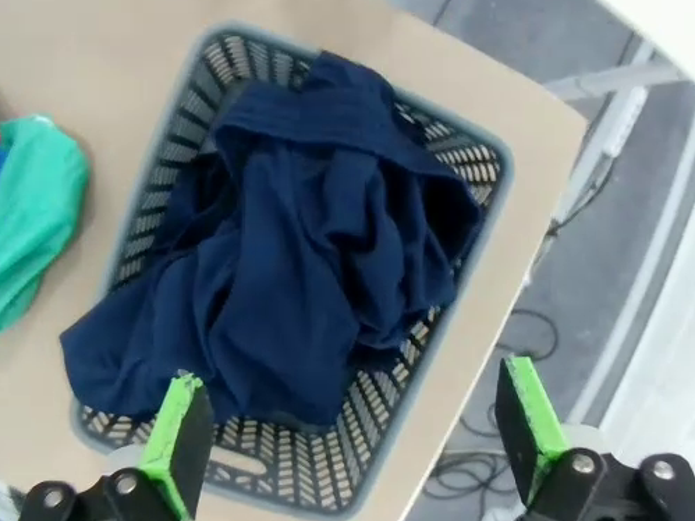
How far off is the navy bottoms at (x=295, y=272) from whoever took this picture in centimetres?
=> roughly 28cm
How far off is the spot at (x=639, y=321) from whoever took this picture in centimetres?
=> roughly 146cm
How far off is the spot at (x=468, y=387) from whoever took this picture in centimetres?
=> roughly 48cm
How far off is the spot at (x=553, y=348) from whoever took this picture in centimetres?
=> roughly 149cm
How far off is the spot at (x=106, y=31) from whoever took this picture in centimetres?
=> roughly 38cm
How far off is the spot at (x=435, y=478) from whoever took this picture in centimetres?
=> roughly 150cm
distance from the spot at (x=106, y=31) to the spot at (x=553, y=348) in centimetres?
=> roughly 148cm
